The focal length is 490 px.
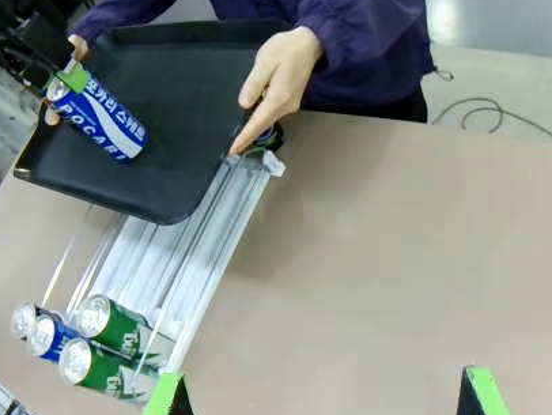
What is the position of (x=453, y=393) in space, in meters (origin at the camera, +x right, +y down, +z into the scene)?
(0.180, 0.193, 0.462)

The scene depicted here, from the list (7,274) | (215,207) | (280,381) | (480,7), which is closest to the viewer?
(280,381)

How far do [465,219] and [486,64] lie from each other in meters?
1.50

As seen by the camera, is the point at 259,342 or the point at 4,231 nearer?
the point at 259,342

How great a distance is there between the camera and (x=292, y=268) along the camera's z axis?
0.61 meters

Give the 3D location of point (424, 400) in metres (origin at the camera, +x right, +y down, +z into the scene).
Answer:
(0.152, 0.202, 0.471)

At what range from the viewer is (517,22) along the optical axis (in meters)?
1.84

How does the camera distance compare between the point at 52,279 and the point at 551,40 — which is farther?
the point at 551,40

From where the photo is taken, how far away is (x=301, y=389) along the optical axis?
0.53 meters

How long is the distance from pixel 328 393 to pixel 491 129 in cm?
141.0

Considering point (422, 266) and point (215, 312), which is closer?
point (422, 266)

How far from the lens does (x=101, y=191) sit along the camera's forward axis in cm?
58.7

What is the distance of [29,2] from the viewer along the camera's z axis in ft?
1.33

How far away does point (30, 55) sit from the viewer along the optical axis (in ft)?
1.39

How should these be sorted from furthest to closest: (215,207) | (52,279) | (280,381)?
1. (52,279)
2. (215,207)
3. (280,381)

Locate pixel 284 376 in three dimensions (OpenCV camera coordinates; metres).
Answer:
(0.007, 0.194, 0.547)

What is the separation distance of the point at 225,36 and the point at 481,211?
1.288 feet

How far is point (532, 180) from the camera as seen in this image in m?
0.54

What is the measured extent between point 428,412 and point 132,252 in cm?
48.1

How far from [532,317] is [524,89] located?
4.865ft

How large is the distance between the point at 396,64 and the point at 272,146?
0.25 metres

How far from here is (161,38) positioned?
0.69m

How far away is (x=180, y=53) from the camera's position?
0.67 m
